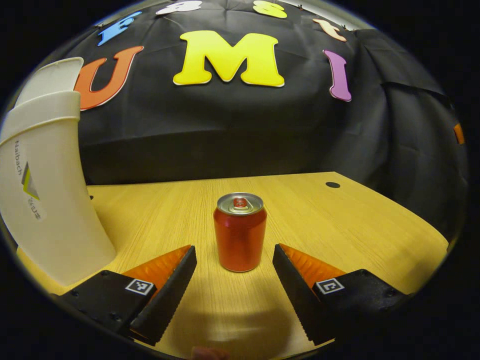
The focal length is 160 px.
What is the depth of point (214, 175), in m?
0.54
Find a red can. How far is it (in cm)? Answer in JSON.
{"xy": [240, 215], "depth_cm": 15.8}
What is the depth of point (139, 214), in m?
0.34
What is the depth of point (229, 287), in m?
0.17
